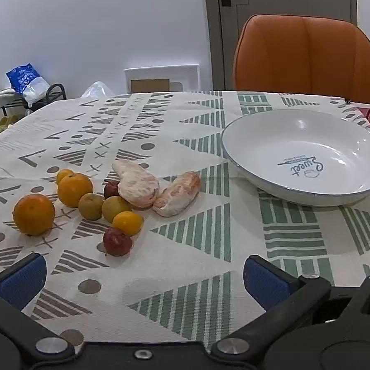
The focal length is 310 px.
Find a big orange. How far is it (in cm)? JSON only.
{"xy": [34, 214], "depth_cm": 28.6}
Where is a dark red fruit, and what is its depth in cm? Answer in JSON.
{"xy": [117, 241], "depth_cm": 25.4}
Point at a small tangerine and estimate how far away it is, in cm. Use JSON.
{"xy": [127, 223], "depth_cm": 27.3}
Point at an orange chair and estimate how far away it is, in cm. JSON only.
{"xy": [311, 61], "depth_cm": 73.4}
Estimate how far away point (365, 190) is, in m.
0.23
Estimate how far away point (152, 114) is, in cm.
52.6
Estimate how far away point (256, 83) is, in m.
0.73
